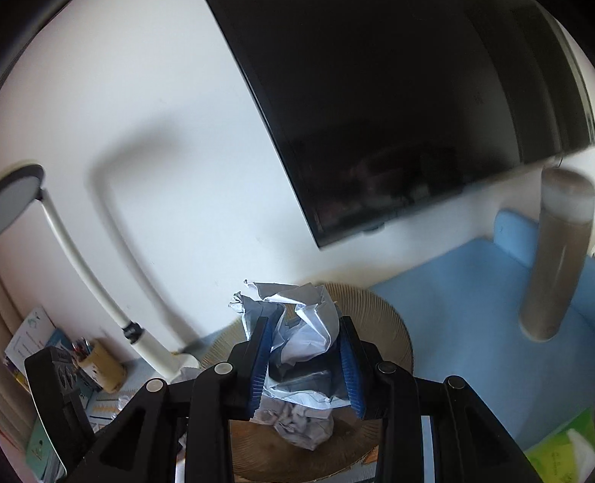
Query: Which is nearest the camera out of point (464, 349) and point (351, 369)?
Result: point (351, 369)
Query: Work out how far the dark screen at (394, 109) is from point (178, 95). Use centimetres. If something is missing from the image, reply "None".
Result: roughly 29.0 cm
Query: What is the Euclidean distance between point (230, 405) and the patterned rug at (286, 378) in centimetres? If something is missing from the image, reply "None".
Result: None
